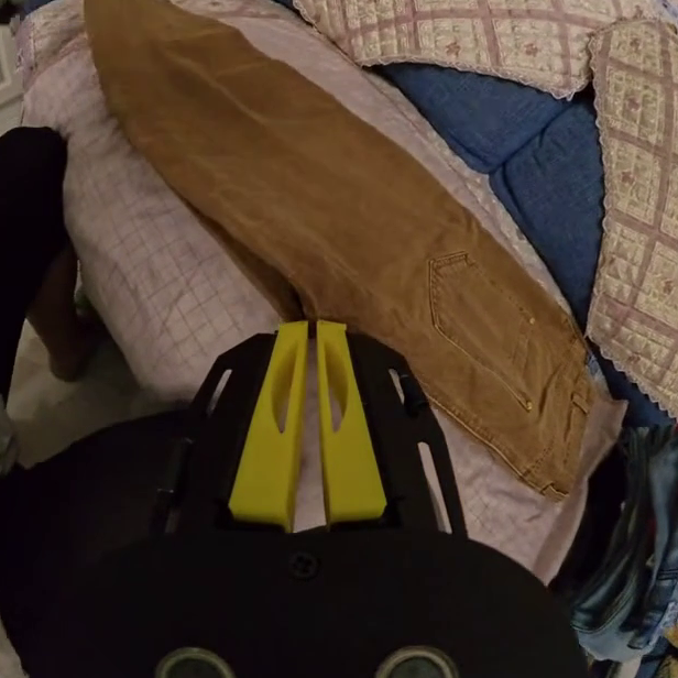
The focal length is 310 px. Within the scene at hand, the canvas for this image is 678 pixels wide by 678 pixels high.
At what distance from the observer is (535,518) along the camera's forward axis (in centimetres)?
39.3

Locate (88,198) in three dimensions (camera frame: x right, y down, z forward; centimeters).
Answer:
(-29.0, -16.2, 26.5)

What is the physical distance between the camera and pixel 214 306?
28.6 cm

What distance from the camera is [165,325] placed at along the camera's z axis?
0.271m

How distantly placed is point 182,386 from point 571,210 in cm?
71.9

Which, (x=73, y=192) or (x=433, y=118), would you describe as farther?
(x=433, y=118)

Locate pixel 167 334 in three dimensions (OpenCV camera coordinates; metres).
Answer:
(-0.165, -0.004, 0.272)

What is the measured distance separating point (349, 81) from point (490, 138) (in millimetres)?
316

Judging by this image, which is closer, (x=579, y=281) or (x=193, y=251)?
(x=193, y=251)

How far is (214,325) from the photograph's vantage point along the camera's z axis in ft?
0.928

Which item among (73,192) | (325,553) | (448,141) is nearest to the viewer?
(325,553)

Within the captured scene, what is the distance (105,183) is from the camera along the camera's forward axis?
0.269 m

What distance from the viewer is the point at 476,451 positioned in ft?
1.203

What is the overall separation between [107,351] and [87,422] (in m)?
0.196

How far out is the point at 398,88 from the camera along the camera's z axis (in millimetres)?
579

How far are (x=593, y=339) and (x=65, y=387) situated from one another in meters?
1.303

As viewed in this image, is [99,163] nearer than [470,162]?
Yes

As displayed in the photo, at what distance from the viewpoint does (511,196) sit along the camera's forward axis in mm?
582

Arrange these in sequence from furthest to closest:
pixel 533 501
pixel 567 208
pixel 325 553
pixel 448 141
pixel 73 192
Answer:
pixel 448 141
pixel 567 208
pixel 533 501
pixel 73 192
pixel 325 553

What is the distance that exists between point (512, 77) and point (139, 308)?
73.8cm

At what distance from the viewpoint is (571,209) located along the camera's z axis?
1.583ft

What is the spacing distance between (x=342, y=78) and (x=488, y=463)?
731mm

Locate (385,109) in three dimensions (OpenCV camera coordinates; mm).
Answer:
(98, -458, 516)
